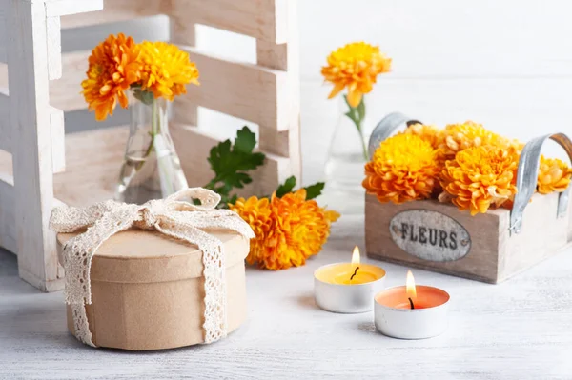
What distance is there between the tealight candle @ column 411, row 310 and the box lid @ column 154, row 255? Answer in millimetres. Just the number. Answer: 137
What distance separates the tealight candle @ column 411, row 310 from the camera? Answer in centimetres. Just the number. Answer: 77.8
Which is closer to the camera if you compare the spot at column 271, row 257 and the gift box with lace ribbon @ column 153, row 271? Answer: gift box with lace ribbon @ column 153, row 271
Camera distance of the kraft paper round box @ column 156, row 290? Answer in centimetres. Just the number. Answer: 76.0
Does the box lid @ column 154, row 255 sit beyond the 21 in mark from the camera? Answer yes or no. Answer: yes
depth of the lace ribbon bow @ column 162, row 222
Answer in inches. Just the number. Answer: 31.3
